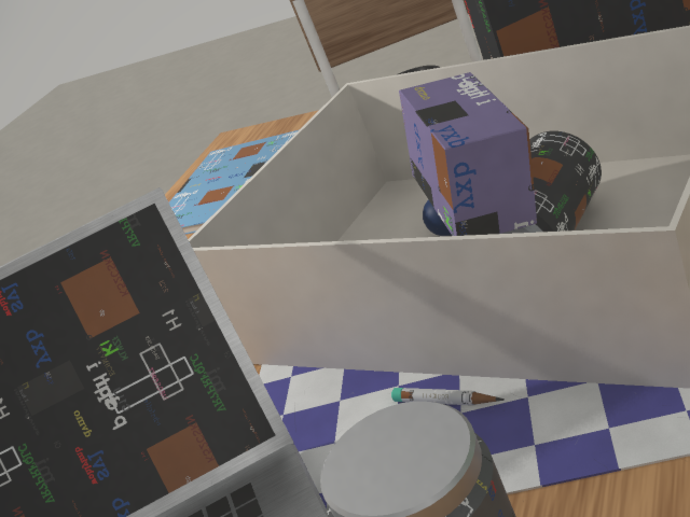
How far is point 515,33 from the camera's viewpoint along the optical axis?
875 millimetres

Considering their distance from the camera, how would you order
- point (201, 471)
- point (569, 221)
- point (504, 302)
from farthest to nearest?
point (569, 221)
point (201, 471)
point (504, 302)

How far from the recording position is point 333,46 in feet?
7.945

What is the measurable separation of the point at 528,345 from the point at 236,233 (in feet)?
0.968

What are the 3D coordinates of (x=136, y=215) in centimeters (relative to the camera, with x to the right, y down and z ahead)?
(-15.1, -3.1, 67.2)

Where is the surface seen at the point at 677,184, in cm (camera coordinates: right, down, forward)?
(28.1, -6.2, 78.1)

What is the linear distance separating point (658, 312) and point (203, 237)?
0.379 m

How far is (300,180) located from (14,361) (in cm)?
33.1

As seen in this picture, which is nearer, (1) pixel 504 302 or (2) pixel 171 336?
(1) pixel 504 302

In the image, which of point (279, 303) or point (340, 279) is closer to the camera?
point (340, 279)

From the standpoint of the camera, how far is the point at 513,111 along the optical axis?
874 millimetres

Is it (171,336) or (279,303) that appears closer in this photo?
(171,336)

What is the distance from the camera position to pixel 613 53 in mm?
792

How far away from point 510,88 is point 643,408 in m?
0.377

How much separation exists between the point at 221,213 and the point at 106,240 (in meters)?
0.144

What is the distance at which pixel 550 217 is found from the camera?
707 mm

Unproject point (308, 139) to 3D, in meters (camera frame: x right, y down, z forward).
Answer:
(-0.035, -0.115, 0.894)

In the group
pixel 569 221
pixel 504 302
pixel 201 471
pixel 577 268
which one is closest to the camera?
pixel 577 268

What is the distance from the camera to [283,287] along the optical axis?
71.6cm

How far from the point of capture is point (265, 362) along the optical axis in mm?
788

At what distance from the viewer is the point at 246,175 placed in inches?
45.65

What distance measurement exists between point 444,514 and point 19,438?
0.350 metres

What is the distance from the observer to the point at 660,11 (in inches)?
35.49
